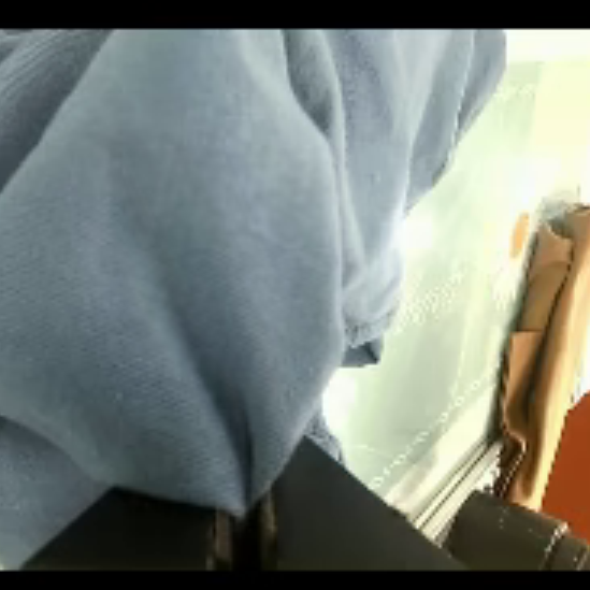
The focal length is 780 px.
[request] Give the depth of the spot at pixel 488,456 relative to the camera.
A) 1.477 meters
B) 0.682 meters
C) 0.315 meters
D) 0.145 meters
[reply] B)
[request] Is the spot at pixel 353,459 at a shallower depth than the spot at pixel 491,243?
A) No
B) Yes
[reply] B)
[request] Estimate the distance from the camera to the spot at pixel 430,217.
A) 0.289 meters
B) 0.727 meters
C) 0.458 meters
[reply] C)
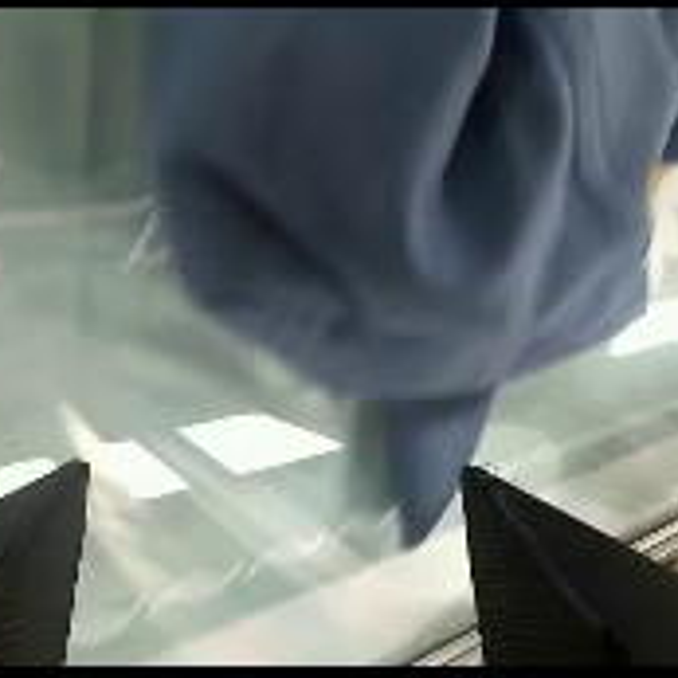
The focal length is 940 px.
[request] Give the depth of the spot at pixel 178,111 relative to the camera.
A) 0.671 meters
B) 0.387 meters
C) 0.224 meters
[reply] C)
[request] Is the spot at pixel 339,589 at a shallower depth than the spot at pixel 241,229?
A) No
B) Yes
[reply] A)
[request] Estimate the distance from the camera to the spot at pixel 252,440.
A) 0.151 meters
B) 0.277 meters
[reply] B)
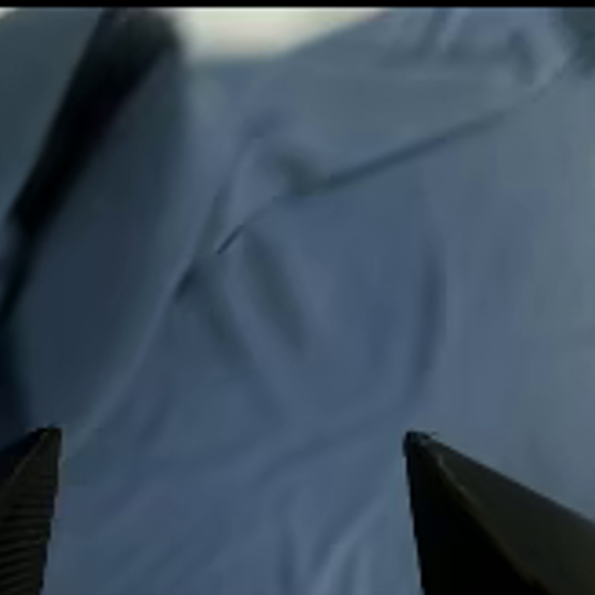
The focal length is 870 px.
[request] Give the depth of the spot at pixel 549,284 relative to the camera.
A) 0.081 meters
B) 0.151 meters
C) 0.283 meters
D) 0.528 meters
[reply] D)
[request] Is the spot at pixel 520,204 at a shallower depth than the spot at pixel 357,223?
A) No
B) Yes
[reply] A)
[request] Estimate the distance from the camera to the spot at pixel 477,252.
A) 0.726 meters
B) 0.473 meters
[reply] B)
